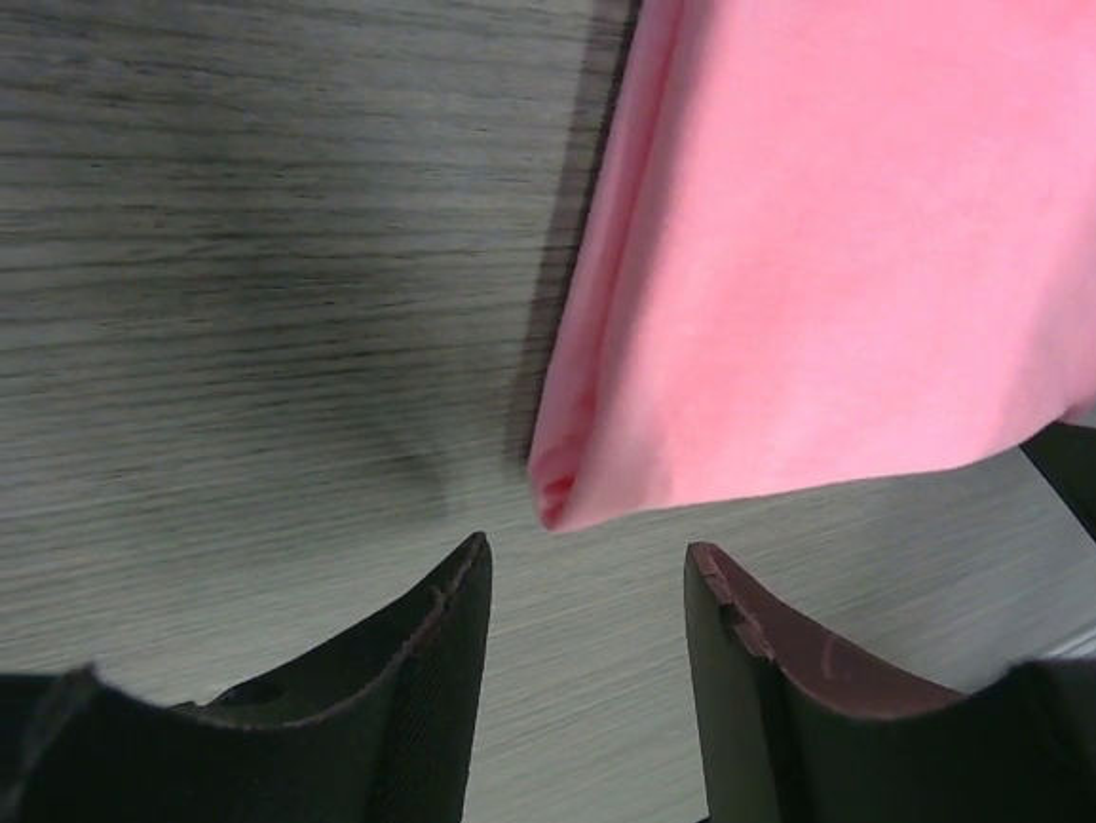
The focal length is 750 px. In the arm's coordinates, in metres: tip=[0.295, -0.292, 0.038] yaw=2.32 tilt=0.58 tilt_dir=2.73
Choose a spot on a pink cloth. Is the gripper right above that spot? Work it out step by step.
Pink cloth: pixel (893, 229)
Where the gripper would land: (566, 520)
Error right in the image ≈ 0.078 m
Error up in the image ≈ 0.049 m
Image right, in the arm's axes = (cos(yaw), sin(yaw)) = (cos(2.32), sin(2.32)) = (-0.681, 0.732)
Image up, in the arm's axes = (-sin(yaw), cos(yaw)) = (-0.732, -0.681)
Move = error right × image right + error up × image up = 0.078 × (-0.681, 0.732) + 0.049 × (-0.732, -0.681) = (-0.089, 0.024) m
New position = tip + move = (0.295, -0.292) + (-0.089, 0.024) = (0.206, -0.268) m
Distance to move = √((-0.089)² + 0.024²) = 0.092 m
Lined up (within 0.02 m)? 0.092 ≥ 0.02, so no
